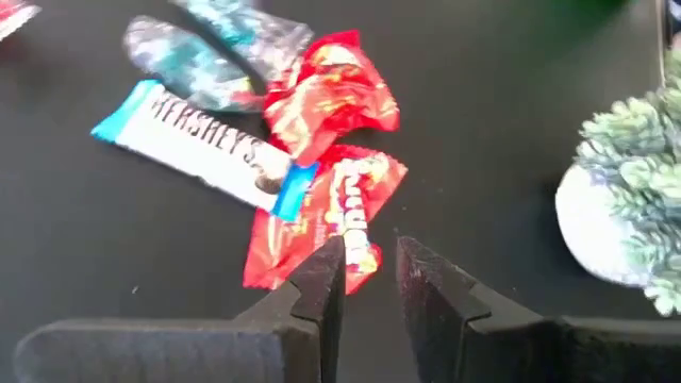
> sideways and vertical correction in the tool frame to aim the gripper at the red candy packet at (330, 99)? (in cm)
Left 1.7 cm / up 4.1 cm.
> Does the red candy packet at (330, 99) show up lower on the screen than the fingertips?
No.
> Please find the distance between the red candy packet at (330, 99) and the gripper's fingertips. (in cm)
10.0 cm.
